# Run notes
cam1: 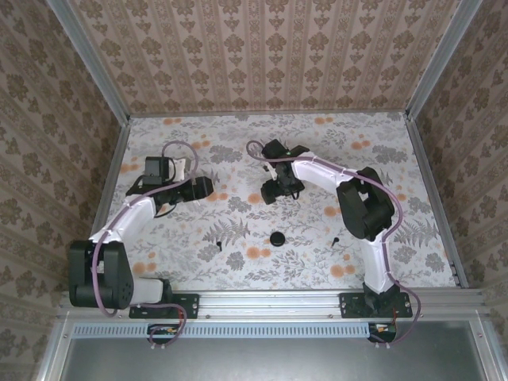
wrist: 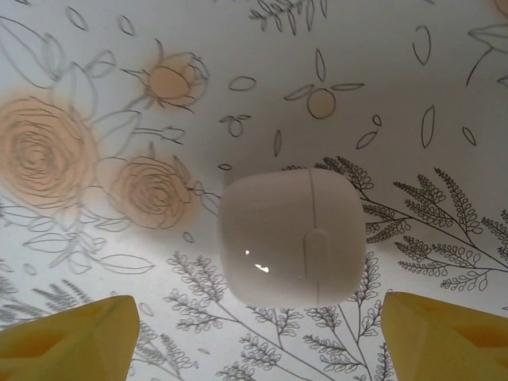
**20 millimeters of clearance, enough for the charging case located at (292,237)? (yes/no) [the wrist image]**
No

